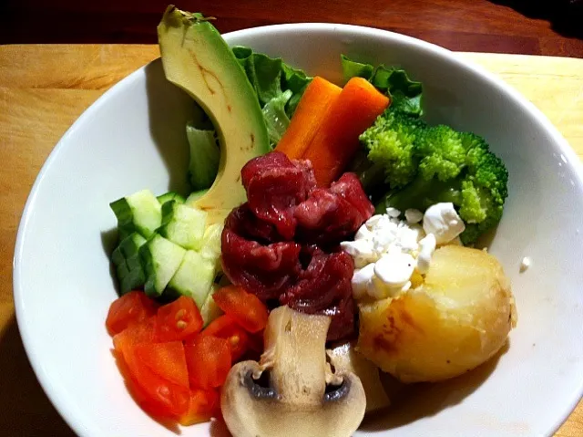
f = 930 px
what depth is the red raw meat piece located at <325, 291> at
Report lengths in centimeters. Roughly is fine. It's roughly 39 centimeters from the lens.
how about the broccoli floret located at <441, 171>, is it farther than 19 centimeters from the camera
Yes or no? yes
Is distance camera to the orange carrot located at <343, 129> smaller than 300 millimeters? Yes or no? no
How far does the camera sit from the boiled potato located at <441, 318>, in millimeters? Close to 370 millimeters.
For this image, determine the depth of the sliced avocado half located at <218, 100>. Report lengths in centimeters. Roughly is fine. I'd estimate 42 centimeters.
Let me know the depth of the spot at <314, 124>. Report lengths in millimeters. Close to 430 millimeters.
